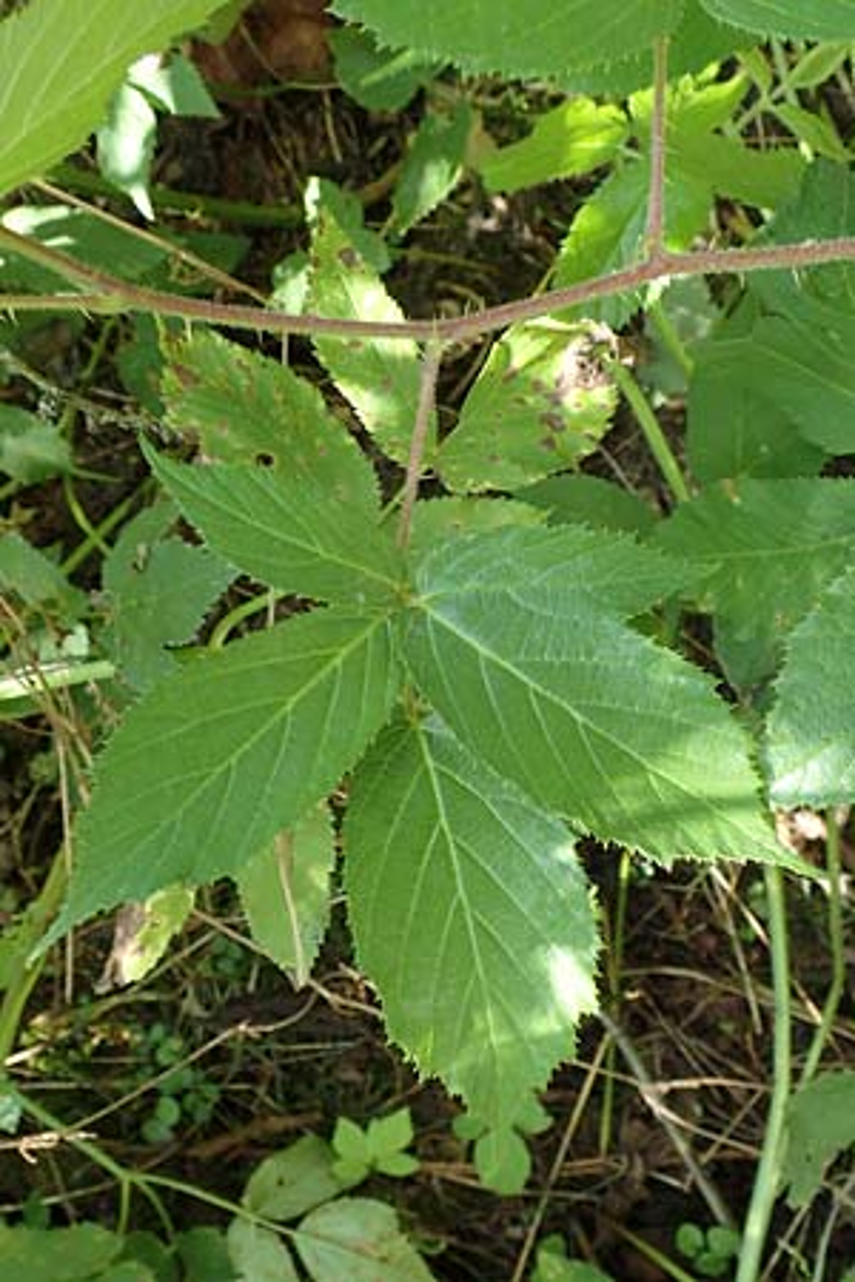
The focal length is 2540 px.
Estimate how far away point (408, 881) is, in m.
0.519
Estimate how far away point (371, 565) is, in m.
0.522
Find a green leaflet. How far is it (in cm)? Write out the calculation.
Pixel: (468, 918)
Edges: (406, 725), (517, 1121)
Apparent span = sqrt((517 - 406)^2 + (1121 - 725)^2) = 411 px
True span ≈ 8.4 cm
Distance from the camera = focal length * true span / apparent span = 2540 * 8.4 / 411 = 51.9 cm
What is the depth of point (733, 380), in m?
0.639
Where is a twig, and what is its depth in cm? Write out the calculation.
Pixel: (656, 152)
Edges: (654, 260), (659, 38)
Apparent span = sqrt((659 - 654)^2 + (260 - 38)^2) = 222 px
True span ≈ 4.4 cm
Distance from the camera = focal length * true span / apparent span = 2540 * 4.4 / 222 = 50.3 cm
